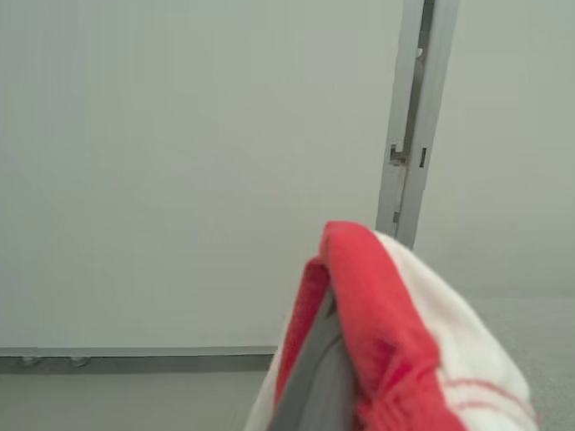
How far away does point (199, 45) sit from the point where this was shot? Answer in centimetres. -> 67 centimetres
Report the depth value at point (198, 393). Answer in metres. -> 0.85 metres
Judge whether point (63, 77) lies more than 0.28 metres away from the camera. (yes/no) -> yes
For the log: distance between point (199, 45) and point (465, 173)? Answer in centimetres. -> 50 centimetres
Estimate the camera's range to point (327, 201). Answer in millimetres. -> 755 millimetres
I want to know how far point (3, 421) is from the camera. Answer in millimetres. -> 793 millimetres
